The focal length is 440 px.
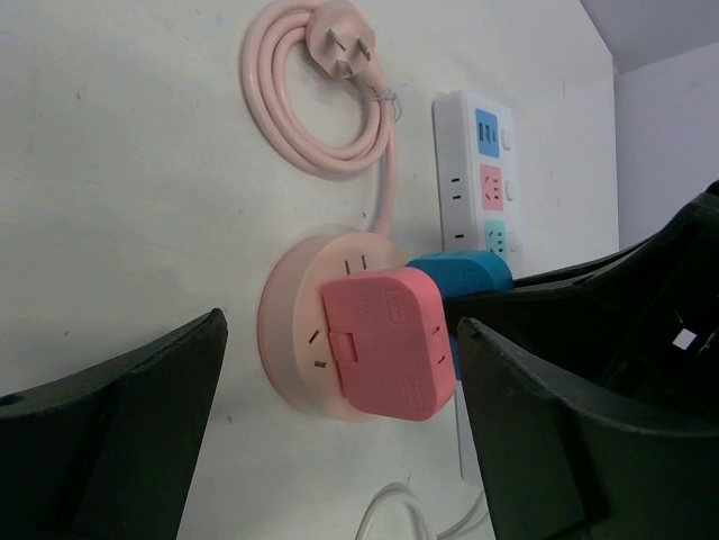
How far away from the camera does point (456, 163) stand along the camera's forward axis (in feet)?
1.067

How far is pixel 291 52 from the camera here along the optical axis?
9.51 inches

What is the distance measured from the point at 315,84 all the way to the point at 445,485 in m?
0.290

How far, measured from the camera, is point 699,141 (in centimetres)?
71.9

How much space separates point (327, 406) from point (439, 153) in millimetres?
215

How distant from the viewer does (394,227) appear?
11.73 inches

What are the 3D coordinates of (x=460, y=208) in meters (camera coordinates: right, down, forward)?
(0.076, -0.047, 0.325)

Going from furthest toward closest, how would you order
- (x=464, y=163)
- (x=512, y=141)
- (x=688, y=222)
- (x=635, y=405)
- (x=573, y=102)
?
(x=573, y=102) > (x=512, y=141) > (x=464, y=163) > (x=688, y=222) > (x=635, y=405)

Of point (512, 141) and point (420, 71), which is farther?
point (512, 141)

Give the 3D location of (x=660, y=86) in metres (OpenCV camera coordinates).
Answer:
(0.534, -0.330, 0.768)

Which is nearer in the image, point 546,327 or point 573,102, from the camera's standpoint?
point 546,327

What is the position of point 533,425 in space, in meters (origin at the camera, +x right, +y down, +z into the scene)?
(0.034, 0.029, 0.084)

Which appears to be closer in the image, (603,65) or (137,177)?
(137,177)

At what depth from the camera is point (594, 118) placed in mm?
648

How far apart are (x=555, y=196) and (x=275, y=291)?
1.378ft

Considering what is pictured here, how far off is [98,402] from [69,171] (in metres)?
0.120

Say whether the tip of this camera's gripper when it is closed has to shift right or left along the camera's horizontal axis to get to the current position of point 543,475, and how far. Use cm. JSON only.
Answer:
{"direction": "right", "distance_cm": 4.0}

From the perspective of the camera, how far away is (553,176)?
0.514 meters

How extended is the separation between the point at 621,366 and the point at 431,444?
0.201 m

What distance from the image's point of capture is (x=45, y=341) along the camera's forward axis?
15.4cm

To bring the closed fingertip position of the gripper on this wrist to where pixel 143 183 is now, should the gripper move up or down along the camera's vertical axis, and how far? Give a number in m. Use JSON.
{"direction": "up", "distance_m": 0.055}

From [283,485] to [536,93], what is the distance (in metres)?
0.475

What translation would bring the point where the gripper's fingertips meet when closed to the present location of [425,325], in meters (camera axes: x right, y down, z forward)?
(0.032, 0.003, 0.022)

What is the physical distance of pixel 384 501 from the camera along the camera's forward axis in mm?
275

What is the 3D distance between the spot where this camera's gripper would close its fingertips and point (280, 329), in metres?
0.062

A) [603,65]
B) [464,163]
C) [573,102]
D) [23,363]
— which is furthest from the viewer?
[603,65]

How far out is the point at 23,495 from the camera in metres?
0.064
